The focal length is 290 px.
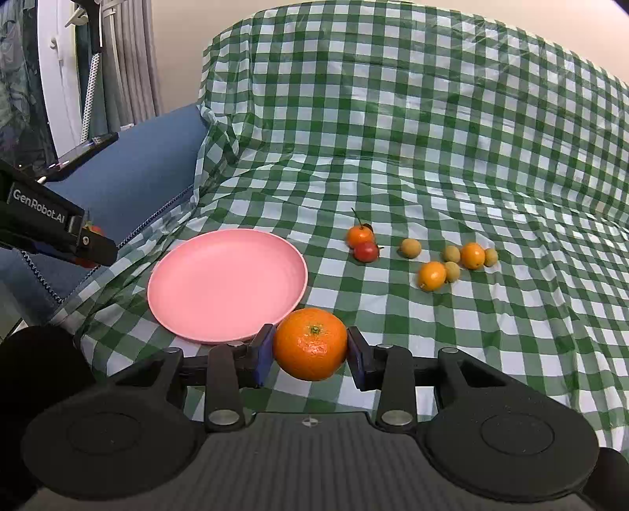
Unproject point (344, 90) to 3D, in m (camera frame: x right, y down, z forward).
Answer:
(0.075, -0.384, 0.575)

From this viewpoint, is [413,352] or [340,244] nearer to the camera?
[413,352]

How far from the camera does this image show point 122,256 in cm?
36.0

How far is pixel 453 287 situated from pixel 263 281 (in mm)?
250

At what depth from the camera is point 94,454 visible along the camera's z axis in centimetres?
3.5

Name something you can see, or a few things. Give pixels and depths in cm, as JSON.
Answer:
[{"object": "green-and-white checked cloth", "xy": [433, 138], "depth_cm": 58.2}, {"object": "round orange mandarin", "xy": [311, 344], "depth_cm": 11.8}]

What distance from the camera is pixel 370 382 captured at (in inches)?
3.70

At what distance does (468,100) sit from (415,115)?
5.41 inches

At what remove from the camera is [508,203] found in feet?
1.741

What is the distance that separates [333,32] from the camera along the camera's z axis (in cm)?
52.4

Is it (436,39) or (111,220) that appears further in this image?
(436,39)

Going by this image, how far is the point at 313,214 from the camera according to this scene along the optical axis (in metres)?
0.488

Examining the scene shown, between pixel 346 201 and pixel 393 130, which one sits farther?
pixel 393 130

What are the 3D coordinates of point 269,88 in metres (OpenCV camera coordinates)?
(-0.100, -0.416, 0.606)

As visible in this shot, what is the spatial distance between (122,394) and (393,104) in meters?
0.678

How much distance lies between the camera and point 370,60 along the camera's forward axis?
536 mm

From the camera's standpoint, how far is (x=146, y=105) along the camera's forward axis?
2.754 feet

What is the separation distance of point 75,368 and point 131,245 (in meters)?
0.202
